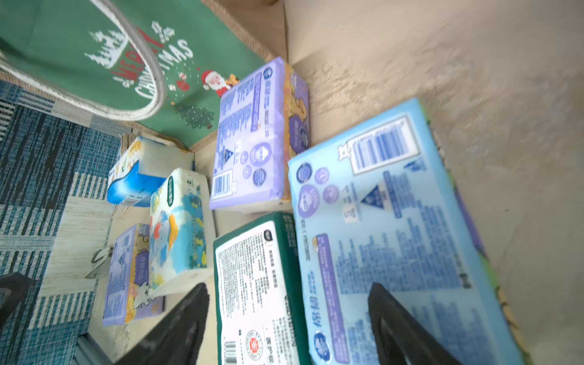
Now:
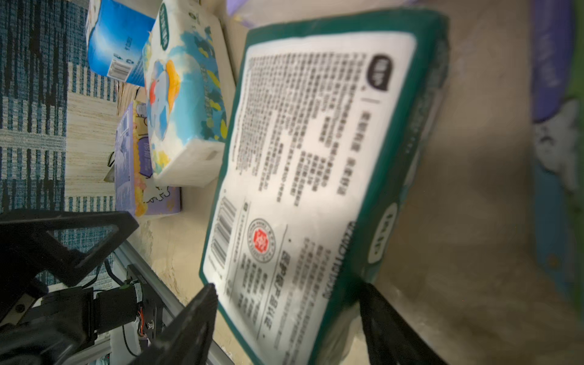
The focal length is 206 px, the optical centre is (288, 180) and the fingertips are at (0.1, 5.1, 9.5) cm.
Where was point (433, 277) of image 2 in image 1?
out of view
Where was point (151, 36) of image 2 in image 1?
[159, 191]
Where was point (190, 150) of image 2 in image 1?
[180, 276]
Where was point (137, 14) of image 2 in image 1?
[152, 177]
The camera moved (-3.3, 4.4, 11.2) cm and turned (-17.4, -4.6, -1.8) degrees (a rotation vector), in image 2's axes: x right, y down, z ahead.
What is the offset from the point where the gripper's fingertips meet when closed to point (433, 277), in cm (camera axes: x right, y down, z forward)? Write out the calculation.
Match in image 1: out of view, so can't triangulate
Estimated depth ~ 9.6 cm
Right of the camera ~ 6.8 cm
Down from the camera ~ 4.2 cm
Offset = (right, down, depth) - fingertips = (6.8, 4.2, 9.6) - (0.1, 5.1, 9.5) = (6.7, -0.9, 0.1) cm
Would the fingertips close on that exact spot? no
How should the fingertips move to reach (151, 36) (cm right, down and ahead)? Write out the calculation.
Match in image 1: (159, 191)
Lens distortion: small, but non-square pixels can throw off triangulation
Estimated depth ~ 19.7 cm
Right of the camera ~ -13.2 cm
Down from the camera ~ -12.9 cm
Offset = (right, down, depth) - fingertips = (-13.2, -12.9, 19.7) - (0.1, 5.1, 9.5) = (-13.3, -18.0, 10.2) cm
Would the fingertips close on that exact spot? no
